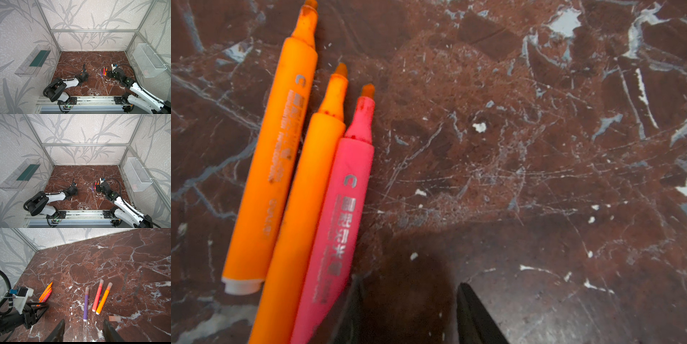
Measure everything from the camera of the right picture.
Q: Determine how far the end effector tips are from the pink-red pen near [340, 215].
Options: 88 millimeters | 40 millimeters
A: 40 millimeters
